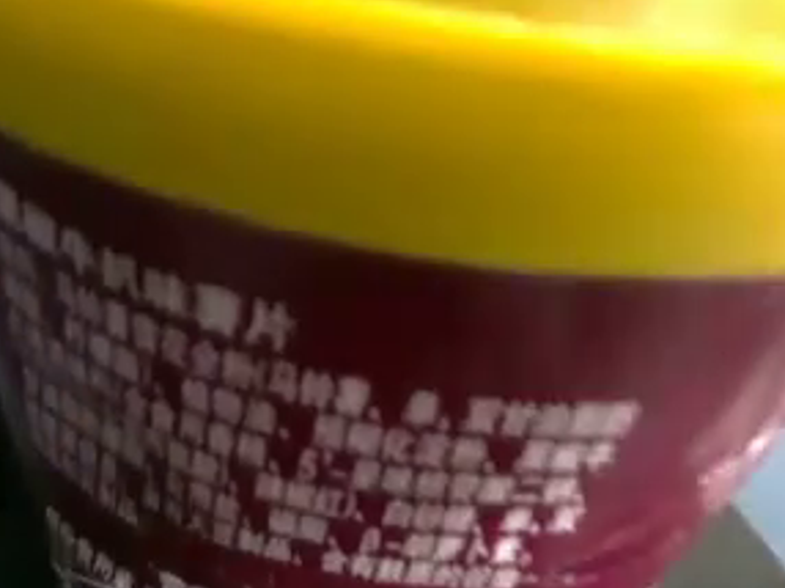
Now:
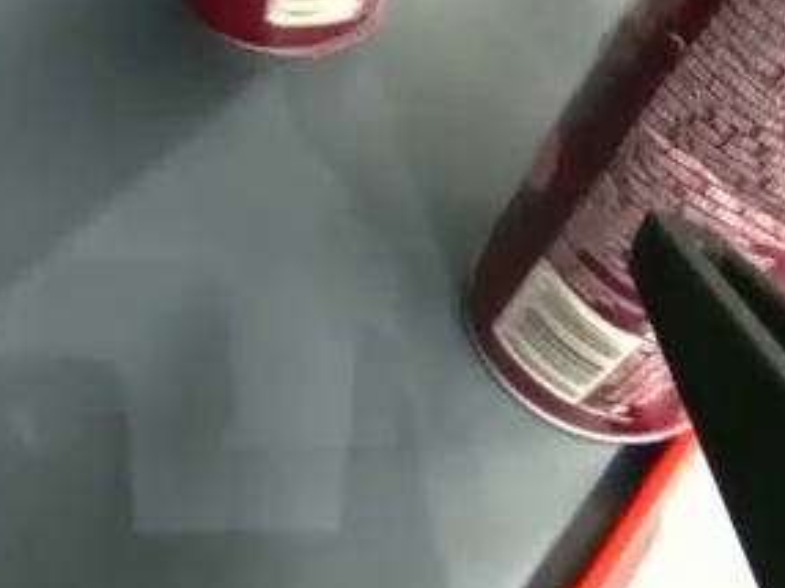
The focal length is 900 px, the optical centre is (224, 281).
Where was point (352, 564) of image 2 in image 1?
out of view
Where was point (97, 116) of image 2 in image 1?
out of view
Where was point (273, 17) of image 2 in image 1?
out of view
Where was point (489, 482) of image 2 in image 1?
out of view
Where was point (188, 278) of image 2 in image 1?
out of view
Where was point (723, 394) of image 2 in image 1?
on the gripper
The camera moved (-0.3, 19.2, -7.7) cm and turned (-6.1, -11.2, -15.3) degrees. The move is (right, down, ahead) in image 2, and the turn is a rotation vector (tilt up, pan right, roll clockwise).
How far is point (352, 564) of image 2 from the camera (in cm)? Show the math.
Same point in image 1: out of view, so can't triangulate
Estimated depth ≈ 18.5 cm
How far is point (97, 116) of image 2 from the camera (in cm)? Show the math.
Same point in image 1: out of view, so can't triangulate
Estimated depth ≈ 24.3 cm
